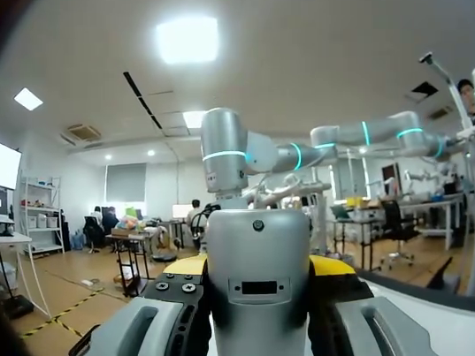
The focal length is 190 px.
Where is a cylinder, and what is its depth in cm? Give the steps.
Location: (224, 134)
Opposite edges: (202, 150), (245, 150)
Span in pixels = 245 - 202 = 43 px
Physical span ≈ 9.6 cm
Depth = focal length * physical span / span in pixels = 190 * 9.6 / 43 = 42.4 cm
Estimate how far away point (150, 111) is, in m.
2.60
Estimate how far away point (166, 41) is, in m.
1.29
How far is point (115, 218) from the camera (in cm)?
368.0
